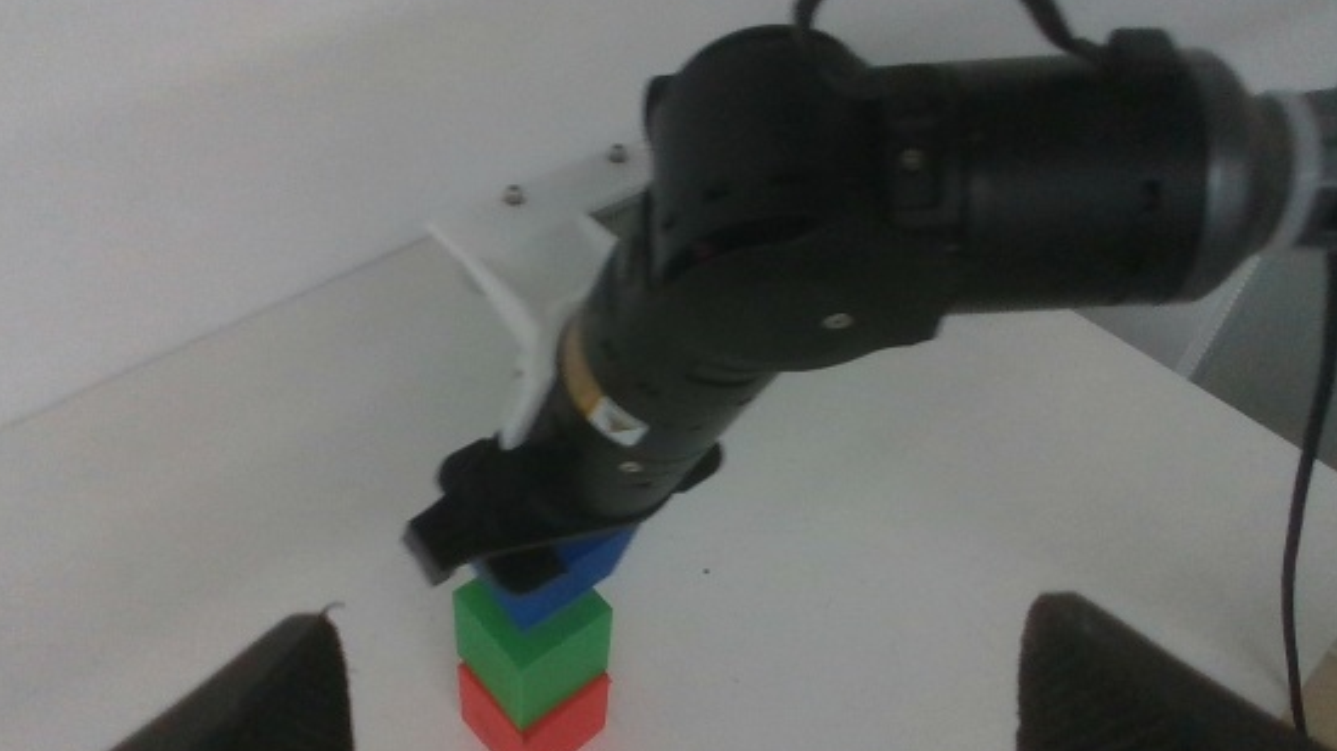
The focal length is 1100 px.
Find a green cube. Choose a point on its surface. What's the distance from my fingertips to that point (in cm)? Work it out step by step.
Where the fingertips would meet: pixel (682, 690), depth ≈ 11.9 cm
Green cube: pixel (536, 662), depth ≈ 44.7 cm
Forward = object depth - fingertip depth = 44.7 - 11.9 = 32.8 cm
Right of the fingertips ≈ -4.8 cm
Down from the fingertips ≈ 7.4 cm
Straight-line distance = √(forward² + right² + down²) = √(32.8² + (-4.8)² + 7.4²) = 34.0 cm
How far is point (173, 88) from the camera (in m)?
0.613
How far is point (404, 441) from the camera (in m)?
0.685
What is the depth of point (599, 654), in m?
0.488
